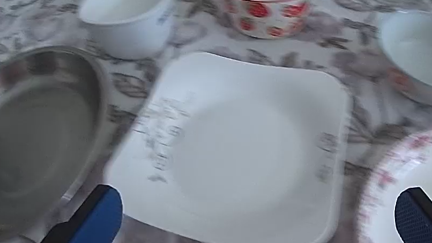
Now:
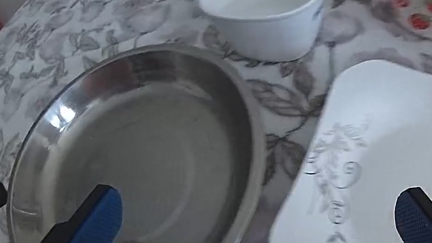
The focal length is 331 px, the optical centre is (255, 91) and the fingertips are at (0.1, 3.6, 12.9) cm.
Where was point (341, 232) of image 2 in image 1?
[162, 175]
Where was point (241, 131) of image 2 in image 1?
[96, 107]
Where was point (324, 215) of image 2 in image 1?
[148, 161]
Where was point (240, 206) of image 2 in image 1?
[87, 157]
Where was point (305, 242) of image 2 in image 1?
[130, 178]
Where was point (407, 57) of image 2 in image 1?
[235, 52]
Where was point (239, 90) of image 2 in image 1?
[98, 77]
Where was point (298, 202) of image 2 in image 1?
[127, 150]
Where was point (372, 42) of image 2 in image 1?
[210, 43]
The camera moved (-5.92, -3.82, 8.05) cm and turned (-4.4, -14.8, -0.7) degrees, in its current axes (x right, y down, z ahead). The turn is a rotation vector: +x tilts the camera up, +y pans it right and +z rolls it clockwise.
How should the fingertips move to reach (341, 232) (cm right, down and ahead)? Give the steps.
Same point in image 1: (162, 175)
Lens distortion: too large to triangulate
Depth by eye ~ 18.1 cm
Right of the camera ~ 5.1 cm
Down from the camera ~ 8.4 cm
Offset = (right, down, depth) - fingertips = (5.1, 8.4, 18.1) - (0.1, 3.6, 12.9) = (5.0, 4.8, 5.2) cm
If I closed now, would that point be between the fingertips? no
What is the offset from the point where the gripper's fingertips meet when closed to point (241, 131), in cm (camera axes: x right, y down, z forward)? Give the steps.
Same point in image 1: (96, 107)
Lens distortion: noticeable, but triangulation still works here
Corrected for the turn = (96, 107) rotated by (4.4, 14.8, 0.7) degrees = (192, 80)
Shift in y = 80 - 131 = -51 px
Pixels from centre = 80 - 91 = -11 px
Depth = (focal length * move down - pixels from centre * move ahead) / shift = (331 * (-3.82) - (-11) * 8.05) / (-51) = (-1264.42 - (-88.55)) / (-51) = -1175.87 / (-51) = 23.1 cm
Right of the camera = (x - centre x) * depth / focal length = (241 - 255) * 23.1 / 331 = -1.0 cm
Down from the camera = (y - centre y) * depth / focal length = (131 - 91) * 23.1 / 331 = 2.8 cm
Offset = (right, down, depth) - fingertips = (-1.0, 2.8, 23.1) - (0.1, 3.6, 12.9) = (-1.1, -0.8, 10.2) cm
If I closed now, would that point be between the fingertips? no
